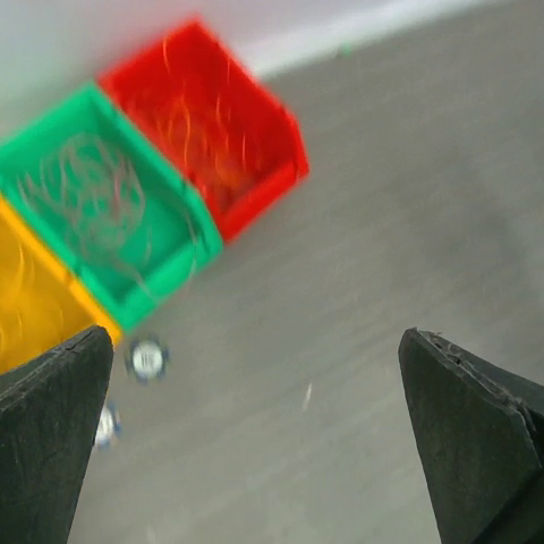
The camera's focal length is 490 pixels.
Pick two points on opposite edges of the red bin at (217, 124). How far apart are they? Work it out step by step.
True span ≈ 18.2 cm
Edge pixels: (152, 46), (276, 200)
Span in pixels = √((276 - 152)² + (200 - 46)²) = 198 px
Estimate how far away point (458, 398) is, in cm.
10.5
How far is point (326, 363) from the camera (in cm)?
49.7
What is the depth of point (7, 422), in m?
0.085
